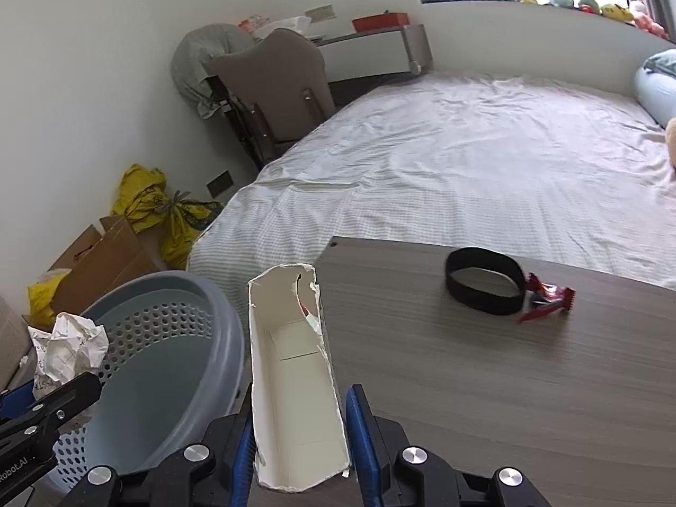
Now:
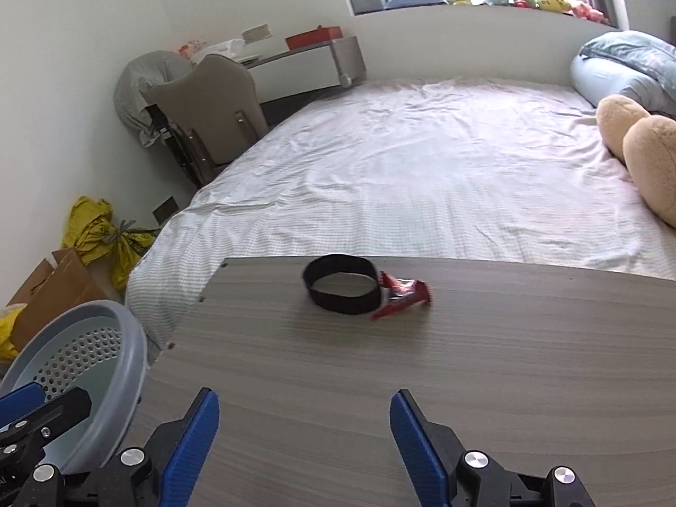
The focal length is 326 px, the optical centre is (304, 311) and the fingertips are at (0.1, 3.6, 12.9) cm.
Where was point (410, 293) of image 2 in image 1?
[558, 299]
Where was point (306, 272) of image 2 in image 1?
[447, 263]
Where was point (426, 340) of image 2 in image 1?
[568, 350]
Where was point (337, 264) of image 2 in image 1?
[477, 259]
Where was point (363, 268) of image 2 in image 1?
[504, 267]
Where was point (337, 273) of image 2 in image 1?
[471, 267]
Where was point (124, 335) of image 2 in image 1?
[216, 311]
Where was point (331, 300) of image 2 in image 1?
[479, 298]
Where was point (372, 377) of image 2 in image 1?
[521, 384]
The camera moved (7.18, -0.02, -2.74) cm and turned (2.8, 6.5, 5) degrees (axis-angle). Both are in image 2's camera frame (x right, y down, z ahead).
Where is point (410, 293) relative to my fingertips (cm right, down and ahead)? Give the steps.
Same point in image 1: (558, 299)
Lens distortion: too large to triangulate
Depth ≈ 21.0 cm
Right of the camera ≈ 7.0 cm
Down from the camera ≈ -1.2 cm
From the fingertips = (right, down, depth) - fingertips = (7.0, -1.2, 21.0) - (0.1, 3.6, 12.9) = (6.9, -4.8, 8.1) cm
Would closing now pinch that exact spot? no
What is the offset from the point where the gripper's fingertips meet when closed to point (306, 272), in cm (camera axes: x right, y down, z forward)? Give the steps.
Same point in image 1: (447, 263)
Lens distortion: too large to triangulate
Depth ≈ 25.9 cm
Right of the camera = (x - centre x) × depth / focal length = (306 - 304) × 25.9 / 326 = 0.2 cm
Down from the camera = (y - centre y) × depth / focal length = (272 - 311) × 25.9 / 326 = -3.1 cm
From the fingertips = (right, down, depth) - fingertips = (0.2, -3.1, 25.9) - (0.1, 3.6, 12.9) = (0.1, -6.7, 13.0) cm
Would closing now pinch that exact spot? no
